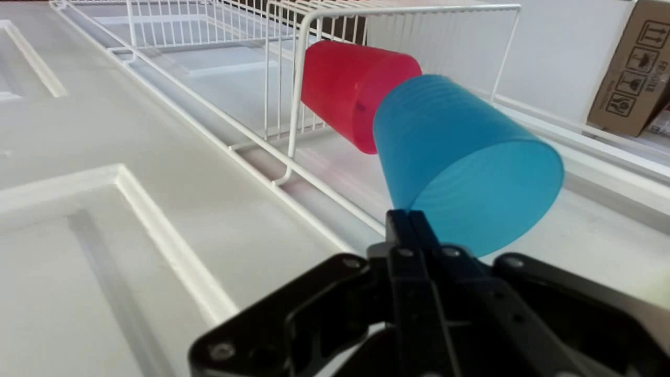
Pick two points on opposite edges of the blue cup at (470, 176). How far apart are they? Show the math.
True size ≈ 9.5 cm
Edge pixels: (376, 112), (536, 222)
Apparent size = √((536 − 376)² + (222 − 112)²) = 194 px
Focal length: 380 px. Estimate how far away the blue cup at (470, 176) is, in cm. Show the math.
Distance = focal length × true size / apparent size = 380 × 9.5 / 194 = 18.6 cm
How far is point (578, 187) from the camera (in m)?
0.351
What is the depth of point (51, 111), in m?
0.355
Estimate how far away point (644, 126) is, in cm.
84.0
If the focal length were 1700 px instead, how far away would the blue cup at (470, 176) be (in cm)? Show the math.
Distance = focal length × true size / apparent size = 1700 × 9.5 / 194 = 83.2 cm
